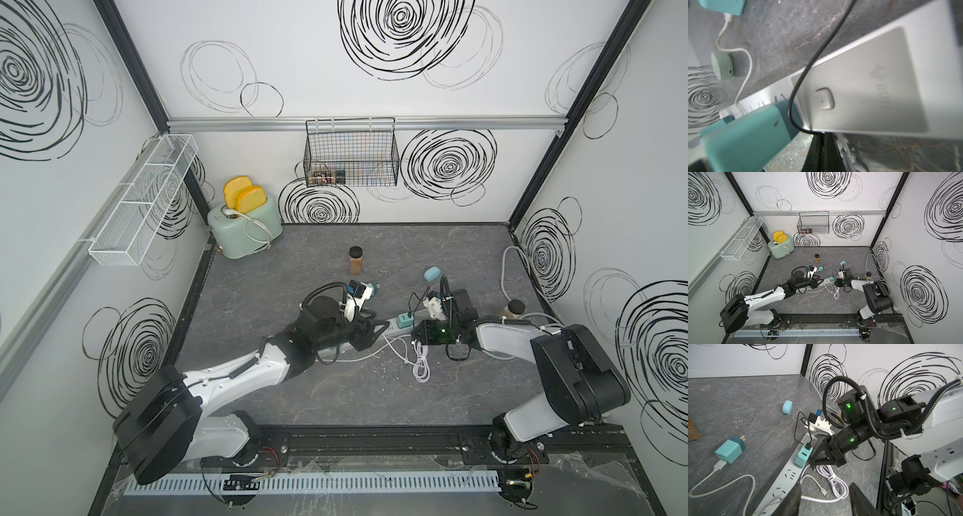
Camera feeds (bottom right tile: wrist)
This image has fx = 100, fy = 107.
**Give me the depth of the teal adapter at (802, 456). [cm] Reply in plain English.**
Measured from the camera, the teal adapter at (802, 456) is 22.3 centimetres away.

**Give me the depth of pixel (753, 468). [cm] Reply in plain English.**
Measured from the camera, pixel (753, 468) is 23.6 centimetres away.

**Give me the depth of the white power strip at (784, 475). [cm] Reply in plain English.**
Measured from the camera, the white power strip at (784, 475) is 22.7 centimetres away.

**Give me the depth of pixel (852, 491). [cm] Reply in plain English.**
Measured from the camera, pixel (852, 491) is 8.2 centimetres away.

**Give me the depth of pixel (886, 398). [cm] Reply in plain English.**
Measured from the camera, pixel (886, 398) is 52.6 centimetres away.

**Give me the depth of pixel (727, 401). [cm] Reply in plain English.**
Measured from the camera, pixel (727, 401) is 32.0 centimetres away.

